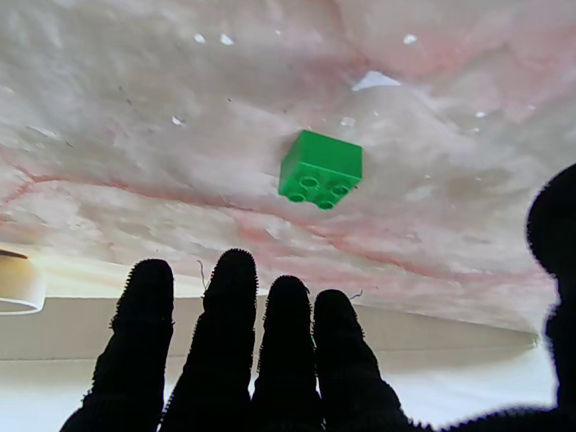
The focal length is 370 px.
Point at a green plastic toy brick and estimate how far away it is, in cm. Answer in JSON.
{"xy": [320, 165], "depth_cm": 17.1}
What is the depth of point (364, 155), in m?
0.19
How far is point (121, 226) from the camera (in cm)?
30.1
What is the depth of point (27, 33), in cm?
14.0
